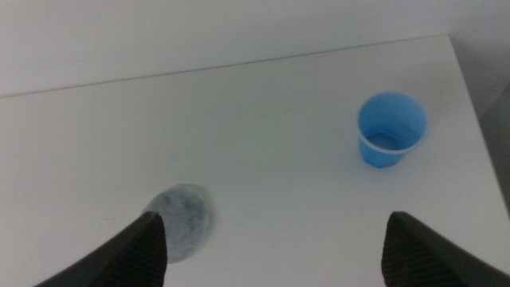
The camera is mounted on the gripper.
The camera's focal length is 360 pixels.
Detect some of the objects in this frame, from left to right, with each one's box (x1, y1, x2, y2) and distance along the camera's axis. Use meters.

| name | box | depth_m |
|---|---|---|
| gray round coaster | [144, 185, 211, 264] | 0.435 |
| blue plastic cup | [358, 92, 429, 168] | 0.415 |

